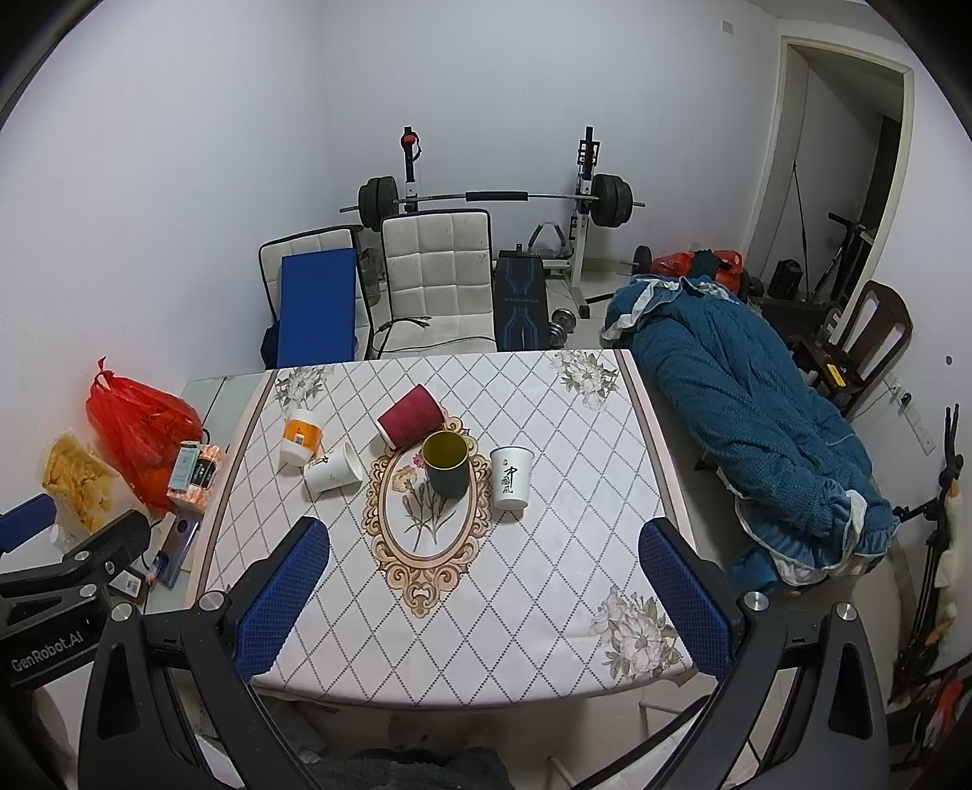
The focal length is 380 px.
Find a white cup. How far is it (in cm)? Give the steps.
Pixel: (511, 462)
Edge pixels: (512, 446), (512, 509)
Span in pixels = 509 - 446 = 63 px
True span ≈ 9.9 cm
Distance from the camera = focal length × true span / span in pixels = 380 × 9.9 / 63 = 59.7 cm
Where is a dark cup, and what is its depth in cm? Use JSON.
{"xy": [443, 451], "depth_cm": 57.6}
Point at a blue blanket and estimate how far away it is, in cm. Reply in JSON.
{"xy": [794, 462], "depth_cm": 91.6}
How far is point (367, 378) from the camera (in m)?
0.80
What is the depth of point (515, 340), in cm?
179.4
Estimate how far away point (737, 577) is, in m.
0.97
